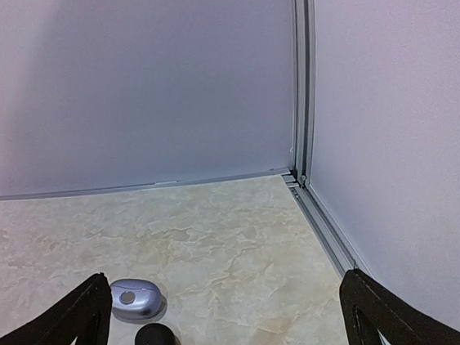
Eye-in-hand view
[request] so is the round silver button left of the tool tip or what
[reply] yes
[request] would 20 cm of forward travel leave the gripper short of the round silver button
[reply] no
